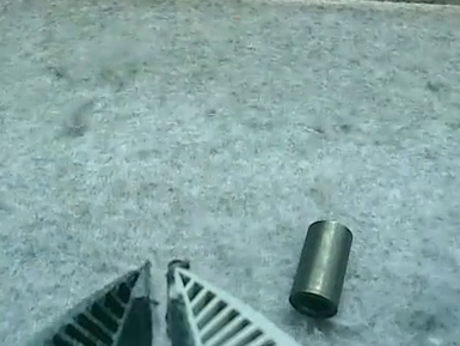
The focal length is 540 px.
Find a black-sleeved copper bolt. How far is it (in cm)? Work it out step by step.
Location: (319, 278)
Endpoints: (310, 316), (334, 221)
Size in the image = √((334 − 310)² + (316 − 221)²) = 98 px
Physical size ≈ 3.9 cm
Distance from the camera = focal length × physical size / size in the image = 540 × 3.9 / 98 = 21.5 cm
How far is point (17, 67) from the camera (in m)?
0.294
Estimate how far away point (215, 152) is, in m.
0.255
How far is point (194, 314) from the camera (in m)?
0.115
